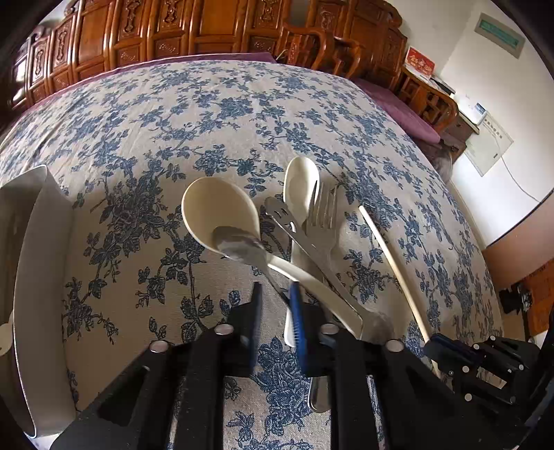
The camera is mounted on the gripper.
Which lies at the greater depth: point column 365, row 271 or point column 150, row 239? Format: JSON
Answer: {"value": "point column 365, row 271"}
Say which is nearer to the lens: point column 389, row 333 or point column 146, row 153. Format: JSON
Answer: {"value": "point column 389, row 333"}
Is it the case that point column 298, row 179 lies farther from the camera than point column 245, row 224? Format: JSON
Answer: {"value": true}
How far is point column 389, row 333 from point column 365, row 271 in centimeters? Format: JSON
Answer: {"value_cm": 5.6}
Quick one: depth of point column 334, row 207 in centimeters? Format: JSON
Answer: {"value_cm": 19.3}
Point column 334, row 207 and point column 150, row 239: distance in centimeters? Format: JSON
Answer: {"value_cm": 16.1}
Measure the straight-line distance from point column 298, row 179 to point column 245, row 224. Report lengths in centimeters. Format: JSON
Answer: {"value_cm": 6.6}
